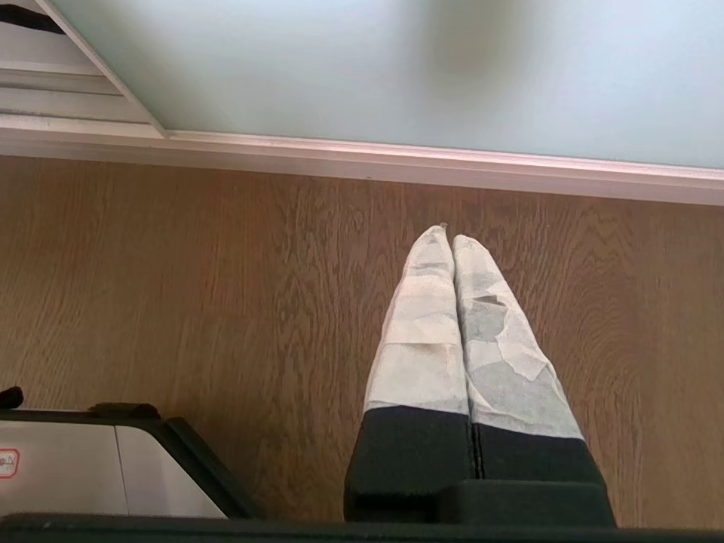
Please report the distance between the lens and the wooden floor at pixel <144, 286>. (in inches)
I'd estimate 29.3 inches.

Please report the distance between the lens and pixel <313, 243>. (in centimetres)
About 74.4 centimetres.

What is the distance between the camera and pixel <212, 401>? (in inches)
That's 27.6 inches.

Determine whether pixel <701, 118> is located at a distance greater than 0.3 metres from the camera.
Yes

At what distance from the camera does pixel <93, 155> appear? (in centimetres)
That's 78.1 centimetres.

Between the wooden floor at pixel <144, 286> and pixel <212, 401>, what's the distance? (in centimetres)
19.9 centimetres

